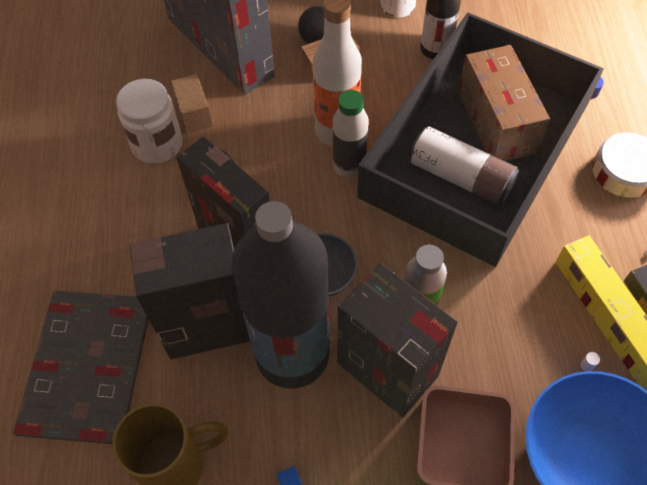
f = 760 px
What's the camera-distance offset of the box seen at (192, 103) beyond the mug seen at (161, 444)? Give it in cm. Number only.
18.2
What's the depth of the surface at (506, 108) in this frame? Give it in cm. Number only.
97.4
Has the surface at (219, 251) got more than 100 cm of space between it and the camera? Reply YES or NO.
NO
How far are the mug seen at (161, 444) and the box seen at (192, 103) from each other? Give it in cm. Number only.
44.8
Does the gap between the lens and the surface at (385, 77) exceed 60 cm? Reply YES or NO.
YES
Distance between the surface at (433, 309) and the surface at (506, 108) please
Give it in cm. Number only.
35.0
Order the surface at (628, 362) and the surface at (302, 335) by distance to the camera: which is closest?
surface at (302, 335)
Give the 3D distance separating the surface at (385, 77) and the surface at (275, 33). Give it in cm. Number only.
18.4
